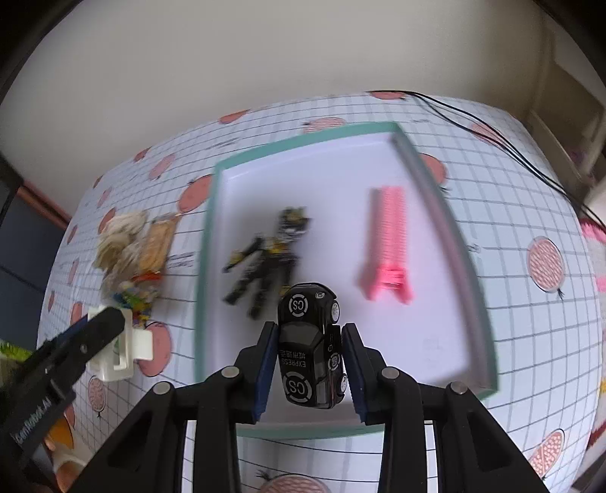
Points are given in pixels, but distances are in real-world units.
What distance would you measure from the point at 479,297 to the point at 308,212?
0.178 metres

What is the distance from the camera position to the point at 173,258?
259mm

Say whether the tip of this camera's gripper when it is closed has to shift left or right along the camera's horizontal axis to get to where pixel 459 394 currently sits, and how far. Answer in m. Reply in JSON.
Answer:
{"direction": "right", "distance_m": 0.053}

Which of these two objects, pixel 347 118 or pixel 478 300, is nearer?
pixel 478 300

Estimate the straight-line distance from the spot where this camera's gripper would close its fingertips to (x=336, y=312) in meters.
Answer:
0.020

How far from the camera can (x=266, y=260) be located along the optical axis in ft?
0.613

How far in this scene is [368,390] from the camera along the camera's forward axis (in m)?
0.072

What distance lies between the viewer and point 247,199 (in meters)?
0.261

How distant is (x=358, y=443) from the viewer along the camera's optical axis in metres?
0.143

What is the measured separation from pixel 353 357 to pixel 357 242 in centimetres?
13.3

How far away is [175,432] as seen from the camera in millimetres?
54

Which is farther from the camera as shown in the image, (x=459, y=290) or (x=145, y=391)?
(x=145, y=391)

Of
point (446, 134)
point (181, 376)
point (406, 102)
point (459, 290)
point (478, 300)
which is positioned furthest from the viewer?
point (406, 102)

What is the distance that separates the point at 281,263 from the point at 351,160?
0.504 feet

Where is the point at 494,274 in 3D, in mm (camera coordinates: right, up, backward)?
(176, -6, -167)

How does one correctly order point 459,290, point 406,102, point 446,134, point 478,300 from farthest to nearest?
1. point 406,102
2. point 446,134
3. point 459,290
4. point 478,300

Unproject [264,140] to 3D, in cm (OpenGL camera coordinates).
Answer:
(-6.6, 19.3, -31.1)

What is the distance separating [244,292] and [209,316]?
0.159 ft

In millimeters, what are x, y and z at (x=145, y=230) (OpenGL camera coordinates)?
(-256, 60, -301)

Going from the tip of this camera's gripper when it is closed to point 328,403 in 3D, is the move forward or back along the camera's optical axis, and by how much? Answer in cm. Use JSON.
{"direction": "back", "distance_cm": 1.9}

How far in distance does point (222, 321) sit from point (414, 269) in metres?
0.182

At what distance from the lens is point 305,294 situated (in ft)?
0.397

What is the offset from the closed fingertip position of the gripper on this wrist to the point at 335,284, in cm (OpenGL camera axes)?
(2.2, 2.3, -6.8)

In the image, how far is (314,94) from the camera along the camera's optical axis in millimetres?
344

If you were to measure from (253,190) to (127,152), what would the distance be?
59.3cm

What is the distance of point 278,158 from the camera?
26.8 centimetres

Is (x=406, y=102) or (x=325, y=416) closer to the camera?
(x=325, y=416)
